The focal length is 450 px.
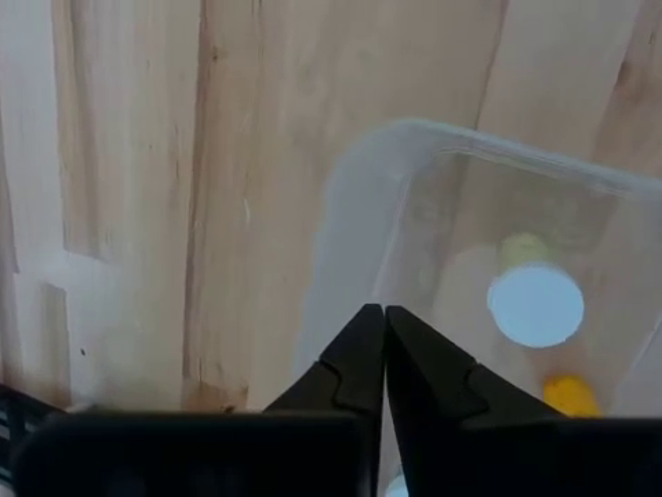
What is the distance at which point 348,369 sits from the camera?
7.1 centimetres

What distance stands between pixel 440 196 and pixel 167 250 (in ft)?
0.52

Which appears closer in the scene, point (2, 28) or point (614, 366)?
point (614, 366)

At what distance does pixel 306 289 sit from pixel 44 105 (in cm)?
18.8

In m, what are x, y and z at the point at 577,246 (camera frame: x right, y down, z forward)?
(0.107, -0.001, 0.189)

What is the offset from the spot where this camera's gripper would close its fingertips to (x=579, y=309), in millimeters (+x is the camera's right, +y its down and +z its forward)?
(62, -1, 24)

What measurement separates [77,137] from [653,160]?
0.953 feet

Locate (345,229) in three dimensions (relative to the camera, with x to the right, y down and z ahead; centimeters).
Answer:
(0.7, -0.9, 22.2)

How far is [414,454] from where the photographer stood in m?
0.08

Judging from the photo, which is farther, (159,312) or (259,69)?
(159,312)

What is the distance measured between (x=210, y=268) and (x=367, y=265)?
0.09 metres

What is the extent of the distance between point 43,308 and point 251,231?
6.95 inches

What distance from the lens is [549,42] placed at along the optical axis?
173 mm

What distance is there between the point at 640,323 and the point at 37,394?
1.278ft

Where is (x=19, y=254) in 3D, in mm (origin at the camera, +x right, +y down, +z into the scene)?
(-208, 4, 304)

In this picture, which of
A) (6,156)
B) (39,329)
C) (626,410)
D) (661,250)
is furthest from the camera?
(39,329)

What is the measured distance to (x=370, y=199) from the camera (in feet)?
0.70

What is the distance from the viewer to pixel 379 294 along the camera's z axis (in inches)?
8.87

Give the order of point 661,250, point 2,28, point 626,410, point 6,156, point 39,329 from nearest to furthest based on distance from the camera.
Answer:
point 661,250, point 626,410, point 2,28, point 6,156, point 39,329

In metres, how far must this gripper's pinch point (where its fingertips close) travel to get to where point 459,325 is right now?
0.12

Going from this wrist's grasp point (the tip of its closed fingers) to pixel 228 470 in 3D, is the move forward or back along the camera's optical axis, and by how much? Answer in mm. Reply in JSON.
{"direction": "back", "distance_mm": 74}

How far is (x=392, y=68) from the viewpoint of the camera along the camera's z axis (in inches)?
7.70

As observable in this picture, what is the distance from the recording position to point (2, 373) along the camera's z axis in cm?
34.3

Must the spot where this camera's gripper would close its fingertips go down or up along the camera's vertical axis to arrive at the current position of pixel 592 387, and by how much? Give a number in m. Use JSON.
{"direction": "down", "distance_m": 0.045}

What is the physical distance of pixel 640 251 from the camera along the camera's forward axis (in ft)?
0.59

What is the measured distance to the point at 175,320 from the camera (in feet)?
0.90

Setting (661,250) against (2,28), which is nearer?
(661,250)
